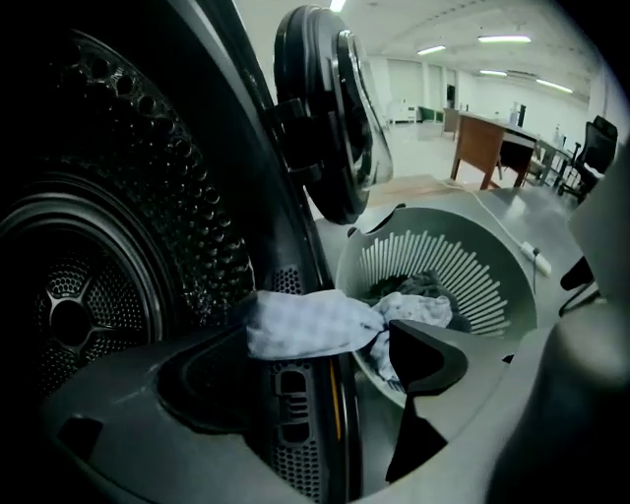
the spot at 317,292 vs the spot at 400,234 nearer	spot at 317,292
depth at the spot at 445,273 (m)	0.321
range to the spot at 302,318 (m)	0.149
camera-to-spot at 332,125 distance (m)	0.128
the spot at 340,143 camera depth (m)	0.146
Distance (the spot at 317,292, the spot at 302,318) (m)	0.033
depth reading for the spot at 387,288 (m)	0.437
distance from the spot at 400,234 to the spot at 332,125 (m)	0.271
